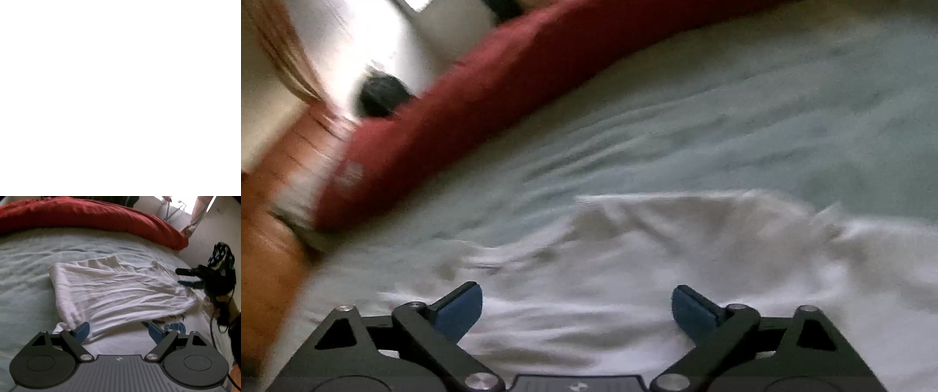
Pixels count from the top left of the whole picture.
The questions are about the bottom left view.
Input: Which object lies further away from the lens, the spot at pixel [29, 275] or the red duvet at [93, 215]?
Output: The red duvet at [93, 215]
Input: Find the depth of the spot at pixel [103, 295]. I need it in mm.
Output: Approx. 193 mm
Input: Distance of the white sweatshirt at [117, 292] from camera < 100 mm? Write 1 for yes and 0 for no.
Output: 0
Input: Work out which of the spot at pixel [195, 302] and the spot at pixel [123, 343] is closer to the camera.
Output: The spot at pixel [123, 343]
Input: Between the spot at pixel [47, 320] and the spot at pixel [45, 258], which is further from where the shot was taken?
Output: The spot at pixel [45, 258]
